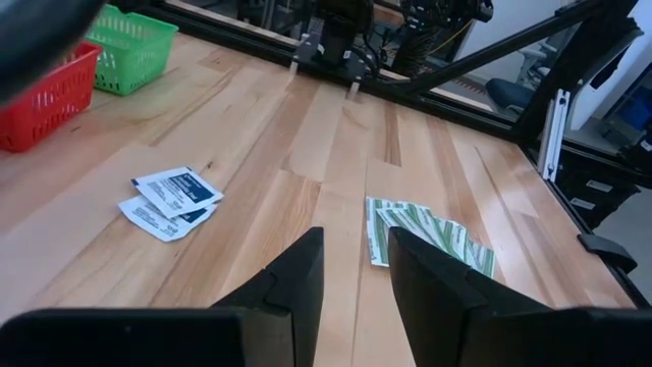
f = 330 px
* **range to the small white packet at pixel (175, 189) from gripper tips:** 7.9 inches
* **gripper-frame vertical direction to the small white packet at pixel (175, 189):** down
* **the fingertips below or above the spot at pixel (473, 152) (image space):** below
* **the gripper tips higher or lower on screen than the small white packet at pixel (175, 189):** lower
